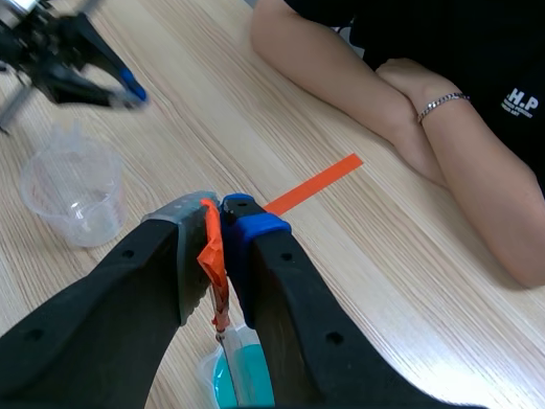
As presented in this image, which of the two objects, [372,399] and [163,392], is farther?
[163,392]

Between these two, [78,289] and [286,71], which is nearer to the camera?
[78,289]

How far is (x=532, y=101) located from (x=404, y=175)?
159 mm

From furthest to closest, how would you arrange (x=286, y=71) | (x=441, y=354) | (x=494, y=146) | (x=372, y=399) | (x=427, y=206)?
(x=286, y=71) → (x=427, y=206) → (x=494, y=146) → (x=441, y=354) → (x=372, y=399)

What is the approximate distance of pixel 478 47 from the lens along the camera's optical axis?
462 millimetres

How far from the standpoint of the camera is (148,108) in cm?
54.7

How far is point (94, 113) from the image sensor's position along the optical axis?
20.99 inches

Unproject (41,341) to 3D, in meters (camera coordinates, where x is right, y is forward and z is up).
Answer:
(-0.036, 0.062, -0.021)

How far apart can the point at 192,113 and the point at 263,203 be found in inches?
6.51

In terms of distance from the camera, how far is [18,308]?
0.40 metres

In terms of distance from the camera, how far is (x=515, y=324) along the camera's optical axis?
1.466ft

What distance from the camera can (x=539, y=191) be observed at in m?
0.43

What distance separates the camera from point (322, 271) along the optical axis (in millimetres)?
456

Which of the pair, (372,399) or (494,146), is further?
(494,146)

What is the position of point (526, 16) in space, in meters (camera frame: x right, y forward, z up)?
(0.254, 0.410, 0.189)

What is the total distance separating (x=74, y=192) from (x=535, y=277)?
51.7cm

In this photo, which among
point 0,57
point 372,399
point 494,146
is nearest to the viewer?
point 372,399

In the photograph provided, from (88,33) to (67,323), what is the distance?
327 millimetres

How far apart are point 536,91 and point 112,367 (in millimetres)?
500

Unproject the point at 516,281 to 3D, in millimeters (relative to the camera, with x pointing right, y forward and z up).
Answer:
(277, 470, -88)

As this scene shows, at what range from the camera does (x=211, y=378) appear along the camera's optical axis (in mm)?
387

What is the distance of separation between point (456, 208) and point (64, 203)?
466 mm

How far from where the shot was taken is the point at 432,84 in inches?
19.84
